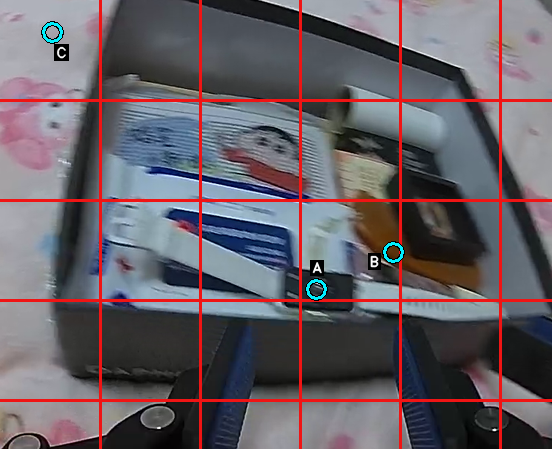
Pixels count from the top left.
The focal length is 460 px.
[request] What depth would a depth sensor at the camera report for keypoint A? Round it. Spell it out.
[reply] Nine inches.
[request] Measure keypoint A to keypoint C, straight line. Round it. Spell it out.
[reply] Twelve inches.
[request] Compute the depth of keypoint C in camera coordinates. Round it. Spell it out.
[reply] Thirteen inches.
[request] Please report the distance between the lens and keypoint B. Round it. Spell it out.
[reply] Twelve inches.
